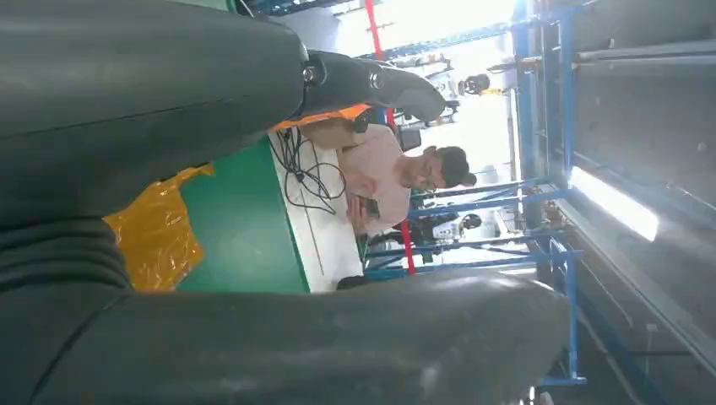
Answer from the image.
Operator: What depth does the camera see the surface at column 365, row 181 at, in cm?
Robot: 154.8 centimeters
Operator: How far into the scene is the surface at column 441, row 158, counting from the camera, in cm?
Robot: 145.2 centimeters
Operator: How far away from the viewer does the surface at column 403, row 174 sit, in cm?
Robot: 160.1 centimeters
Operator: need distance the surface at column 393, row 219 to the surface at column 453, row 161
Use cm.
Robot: 41.6 centimeters
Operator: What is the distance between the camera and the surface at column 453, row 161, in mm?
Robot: 1438 millimeters
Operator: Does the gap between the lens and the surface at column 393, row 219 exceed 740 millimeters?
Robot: yes
